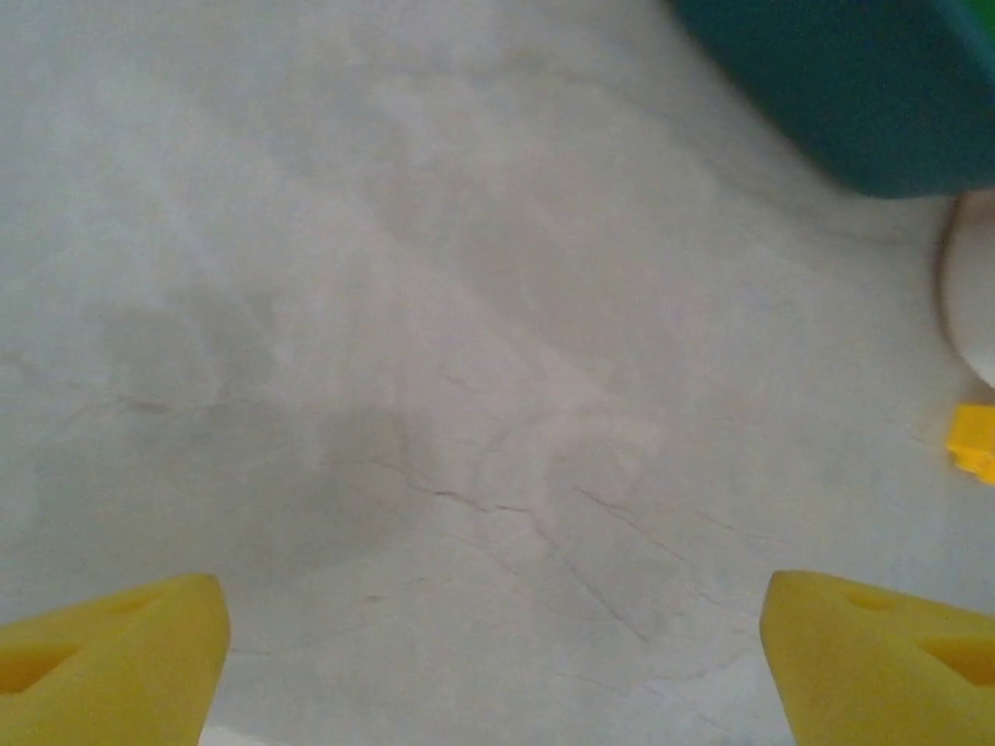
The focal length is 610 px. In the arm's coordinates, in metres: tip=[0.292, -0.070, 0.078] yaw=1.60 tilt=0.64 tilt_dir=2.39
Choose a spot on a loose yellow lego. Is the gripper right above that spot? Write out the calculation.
Loose yellow lego: pixel (972, 443)
Spot straight below the gripper: (377, 519)
Offset right in the picture ≈ 0.230 m
Offset up in the picture ≈ 0.003 m
Picture right, in the arm's axes = (cos(yaw), sin(yaw)) = (cos(1.60), sin(1.60)) = (-0.029, 1.000)
Picture up, in the arm's axes = (-sin(yaw), cos(yaw)) = (-1.000, -0.029)
Move = offset right * picture right + offset up * picture up = 0.230 * (-0.029, 1.000) + 0.003 * (-1.000, -0.029) = (-0.010, 0.230) m
New position = tip + move = (0.292, -0.070) + (-0.010, 0.230) = (0.282, 0.160) m
Length of the move = sqrt((-0.010)^2 + 0.230^2) = 0.230 m
Lined up (within 0.02 m)? 0.230 >= 0.02, so no
